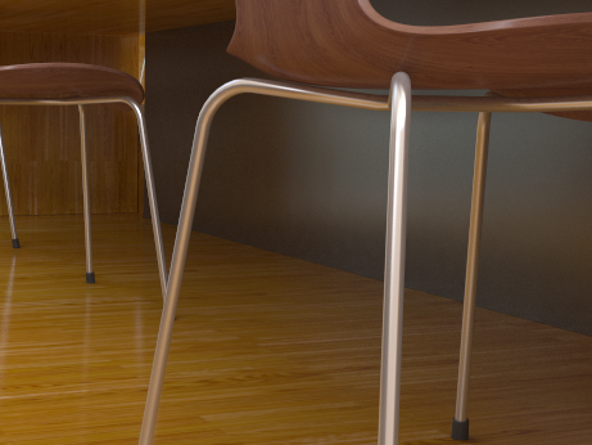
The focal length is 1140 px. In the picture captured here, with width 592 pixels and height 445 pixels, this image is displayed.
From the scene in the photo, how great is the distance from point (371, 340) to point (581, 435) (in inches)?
20.0

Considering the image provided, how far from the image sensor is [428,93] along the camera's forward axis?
7.14ft

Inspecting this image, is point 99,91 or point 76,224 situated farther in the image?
point 76,224

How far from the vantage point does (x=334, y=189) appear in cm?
248

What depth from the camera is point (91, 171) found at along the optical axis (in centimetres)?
354

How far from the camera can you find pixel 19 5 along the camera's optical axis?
8.24ft

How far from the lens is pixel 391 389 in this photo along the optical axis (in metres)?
0.70

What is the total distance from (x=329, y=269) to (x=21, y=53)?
56.3 inches

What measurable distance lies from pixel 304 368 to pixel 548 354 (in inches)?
14.9

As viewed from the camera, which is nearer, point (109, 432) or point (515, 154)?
point (109, 432)

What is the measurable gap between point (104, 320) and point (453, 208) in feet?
2.26

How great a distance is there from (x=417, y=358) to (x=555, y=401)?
256mm

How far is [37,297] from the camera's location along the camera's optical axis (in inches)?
78.4

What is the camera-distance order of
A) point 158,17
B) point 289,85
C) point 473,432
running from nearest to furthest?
point 289,85 → point 473,432 → point 158,17

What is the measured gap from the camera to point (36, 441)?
114 centimetres

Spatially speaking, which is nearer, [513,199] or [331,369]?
[331,369]

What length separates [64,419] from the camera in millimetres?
1220

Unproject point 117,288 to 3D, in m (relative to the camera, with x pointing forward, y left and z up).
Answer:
(2.12, 0.33, -0.12)

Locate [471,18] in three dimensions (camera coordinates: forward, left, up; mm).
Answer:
(2061, -302, 353)

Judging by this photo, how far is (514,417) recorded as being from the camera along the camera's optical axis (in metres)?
1.32

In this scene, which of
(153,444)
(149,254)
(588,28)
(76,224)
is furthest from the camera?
(76,224)

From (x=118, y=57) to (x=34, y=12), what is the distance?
0.86 meters

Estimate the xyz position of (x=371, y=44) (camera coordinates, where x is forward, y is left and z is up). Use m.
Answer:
(0.78, -0.05, 0.12)
